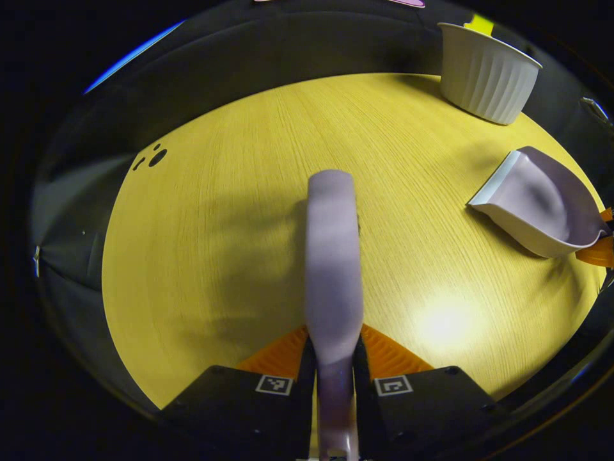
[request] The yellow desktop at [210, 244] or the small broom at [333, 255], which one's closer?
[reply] small broom
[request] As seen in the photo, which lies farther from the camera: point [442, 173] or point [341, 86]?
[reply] point [341, 86]
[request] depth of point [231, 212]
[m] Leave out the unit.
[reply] 0.218
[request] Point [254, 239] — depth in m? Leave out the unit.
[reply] 0.198
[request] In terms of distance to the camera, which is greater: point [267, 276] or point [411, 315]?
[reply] point [267, 276]
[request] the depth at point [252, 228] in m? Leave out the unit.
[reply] 0.203
